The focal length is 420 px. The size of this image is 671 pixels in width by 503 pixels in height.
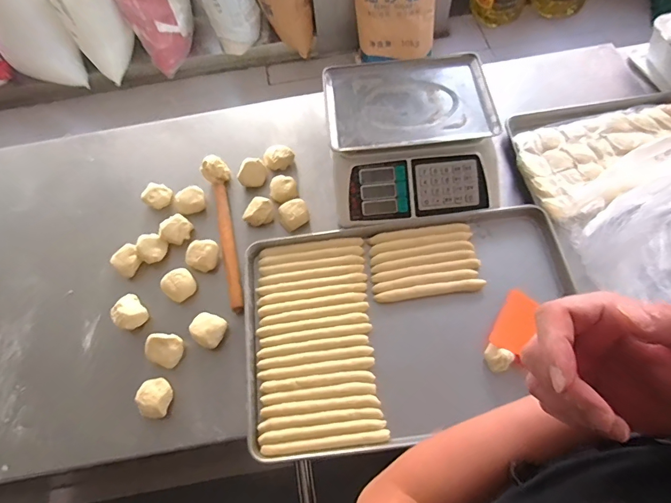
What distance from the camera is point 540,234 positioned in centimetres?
83.4

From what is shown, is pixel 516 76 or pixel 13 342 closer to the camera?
pixel 13 342

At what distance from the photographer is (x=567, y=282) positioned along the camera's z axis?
0.776m

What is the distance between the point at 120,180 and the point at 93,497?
1146 millimetres

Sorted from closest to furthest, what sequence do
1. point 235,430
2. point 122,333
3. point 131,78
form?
1. point 235,430
2. point 122,333
3. point 131,78

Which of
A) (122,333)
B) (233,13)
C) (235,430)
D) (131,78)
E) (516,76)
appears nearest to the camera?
(235,430)

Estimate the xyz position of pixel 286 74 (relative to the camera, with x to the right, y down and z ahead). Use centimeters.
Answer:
(-28.4, -102.8, 241.0)

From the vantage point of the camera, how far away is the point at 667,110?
930mm

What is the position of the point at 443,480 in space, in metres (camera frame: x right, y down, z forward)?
(0.093, 0.196, 0.356)

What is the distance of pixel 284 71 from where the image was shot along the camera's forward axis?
240.9 centimetres

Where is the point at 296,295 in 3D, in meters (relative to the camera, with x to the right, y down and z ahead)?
(-0.075, 0.085, 0.804)

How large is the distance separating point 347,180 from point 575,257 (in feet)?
1.525

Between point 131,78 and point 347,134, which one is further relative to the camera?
point 131,78

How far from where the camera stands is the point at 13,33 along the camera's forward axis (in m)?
2.007

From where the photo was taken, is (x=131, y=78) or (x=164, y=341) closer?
(x=164, y=341)

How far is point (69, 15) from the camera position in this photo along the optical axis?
1953mm

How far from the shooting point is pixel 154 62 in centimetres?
231.8

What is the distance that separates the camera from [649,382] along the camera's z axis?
269 millimetres

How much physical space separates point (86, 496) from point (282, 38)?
2278mm

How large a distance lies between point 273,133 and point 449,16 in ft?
6.333

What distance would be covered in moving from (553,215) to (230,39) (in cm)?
203.9

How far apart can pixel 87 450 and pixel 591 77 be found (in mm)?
1398

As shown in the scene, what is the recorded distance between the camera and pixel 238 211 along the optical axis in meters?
0.902
